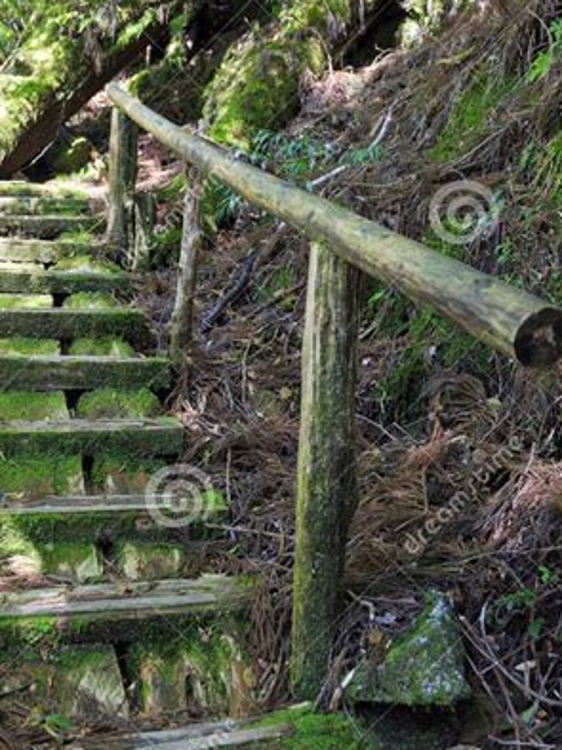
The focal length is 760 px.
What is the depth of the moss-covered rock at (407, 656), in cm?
169.4
